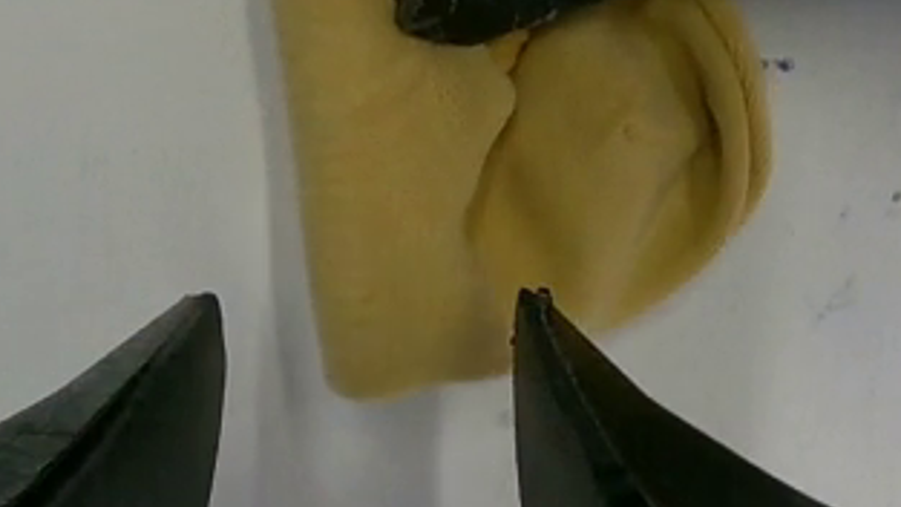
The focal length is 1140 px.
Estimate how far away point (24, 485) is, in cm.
8.6
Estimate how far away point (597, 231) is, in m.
0.176
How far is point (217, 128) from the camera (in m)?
0.180
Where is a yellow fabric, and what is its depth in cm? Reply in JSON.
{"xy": [582, 159], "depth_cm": 17.5}
